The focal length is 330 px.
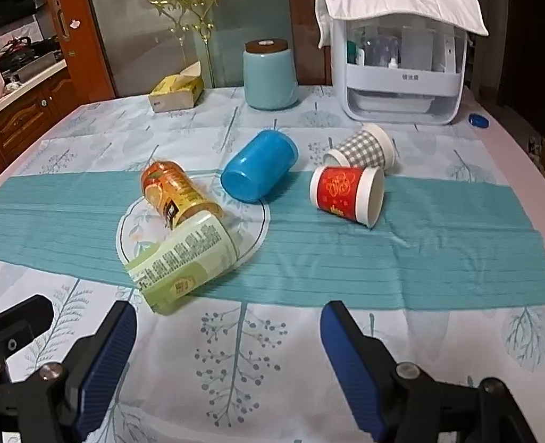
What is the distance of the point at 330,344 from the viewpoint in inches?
4.31

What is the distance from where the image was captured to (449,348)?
0.861 feet

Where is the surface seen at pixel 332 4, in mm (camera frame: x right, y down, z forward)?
(105, -333, 418)

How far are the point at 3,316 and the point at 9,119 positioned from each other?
163.9cm

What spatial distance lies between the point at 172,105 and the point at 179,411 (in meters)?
0.622

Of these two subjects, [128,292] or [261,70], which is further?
[261,70]

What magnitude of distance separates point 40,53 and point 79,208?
1.766 m

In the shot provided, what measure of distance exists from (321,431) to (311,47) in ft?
2.574

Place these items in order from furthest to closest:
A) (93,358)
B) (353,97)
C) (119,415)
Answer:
(353,97) > (119,415) > (93,358)

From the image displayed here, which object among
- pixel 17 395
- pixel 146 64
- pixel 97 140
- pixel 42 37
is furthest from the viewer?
pixel 42 37

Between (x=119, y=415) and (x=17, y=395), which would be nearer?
(x=17, y=395)

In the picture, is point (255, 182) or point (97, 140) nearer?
point (255, 182)

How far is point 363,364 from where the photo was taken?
8.4 centimetres

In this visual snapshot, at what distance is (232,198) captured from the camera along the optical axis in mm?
437

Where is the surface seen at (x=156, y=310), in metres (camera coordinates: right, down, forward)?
(-0.117, 0.092, 0.309)

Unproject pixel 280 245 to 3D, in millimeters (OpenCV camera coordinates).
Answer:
(9, 28, 370)

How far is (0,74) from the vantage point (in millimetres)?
1111

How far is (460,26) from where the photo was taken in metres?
0.402

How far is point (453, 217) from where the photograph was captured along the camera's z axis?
38.8cm

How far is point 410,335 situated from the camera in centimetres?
27.7

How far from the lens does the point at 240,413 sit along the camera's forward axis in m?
0.234

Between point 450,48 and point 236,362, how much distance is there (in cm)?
59.4

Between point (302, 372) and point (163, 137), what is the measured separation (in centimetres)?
49.7
